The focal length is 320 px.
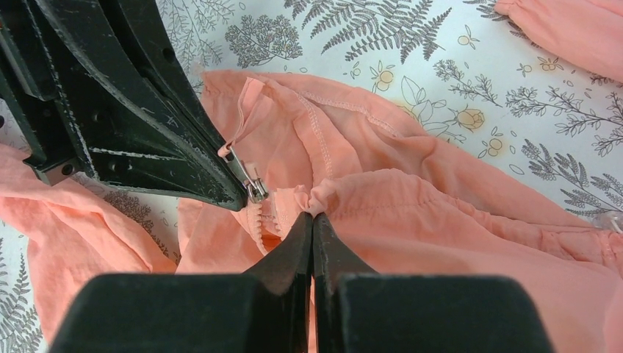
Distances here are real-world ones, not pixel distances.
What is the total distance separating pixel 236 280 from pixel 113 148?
159 mm

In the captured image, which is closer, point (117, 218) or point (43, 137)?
point (43, 137)

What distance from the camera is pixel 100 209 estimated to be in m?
0.24

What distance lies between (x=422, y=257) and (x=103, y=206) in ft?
0.76

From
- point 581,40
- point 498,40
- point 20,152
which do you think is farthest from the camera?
point 20,152

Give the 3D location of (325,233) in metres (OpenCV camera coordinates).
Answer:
(0.004, 0.019, 0.112)

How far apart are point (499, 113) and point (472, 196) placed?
69mm

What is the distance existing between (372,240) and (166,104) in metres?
0.12

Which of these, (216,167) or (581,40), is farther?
(581,40)

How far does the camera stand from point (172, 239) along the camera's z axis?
26.2 centimetres

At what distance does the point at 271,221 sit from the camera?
166 millimetres

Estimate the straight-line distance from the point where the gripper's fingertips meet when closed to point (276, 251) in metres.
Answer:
0.06

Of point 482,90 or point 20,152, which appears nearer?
point 482,90

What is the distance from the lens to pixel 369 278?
3.4 cm

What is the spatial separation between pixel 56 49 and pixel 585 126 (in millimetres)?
315

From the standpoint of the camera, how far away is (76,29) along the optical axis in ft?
0.40

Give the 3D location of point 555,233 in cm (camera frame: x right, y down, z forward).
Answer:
(15.7, 3.5, 20.4)

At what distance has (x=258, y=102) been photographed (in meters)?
0.23

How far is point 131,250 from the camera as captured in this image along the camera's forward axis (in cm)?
22.7

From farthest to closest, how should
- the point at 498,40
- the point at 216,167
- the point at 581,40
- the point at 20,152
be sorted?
the point at 20,152
the point at 498,40
the point at 581,40
the point at 216,167

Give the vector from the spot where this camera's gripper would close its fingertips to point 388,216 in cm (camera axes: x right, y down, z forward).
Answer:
(4.0, 0.1, 2.2)

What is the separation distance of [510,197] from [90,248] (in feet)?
1.07

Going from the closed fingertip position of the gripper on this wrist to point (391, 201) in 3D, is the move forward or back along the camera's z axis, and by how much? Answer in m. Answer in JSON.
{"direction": "forward", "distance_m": 0.022}

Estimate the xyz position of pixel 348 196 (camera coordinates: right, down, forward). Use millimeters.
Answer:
(17, 8, 156)

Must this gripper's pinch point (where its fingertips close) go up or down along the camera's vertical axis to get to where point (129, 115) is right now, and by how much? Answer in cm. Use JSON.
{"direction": "up", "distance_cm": 5.0}

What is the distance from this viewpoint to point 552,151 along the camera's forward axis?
226mm

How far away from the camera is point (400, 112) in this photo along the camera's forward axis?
0.805ft
